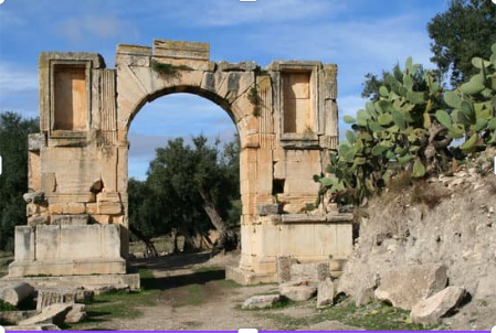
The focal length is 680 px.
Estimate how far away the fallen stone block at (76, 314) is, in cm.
1003.9
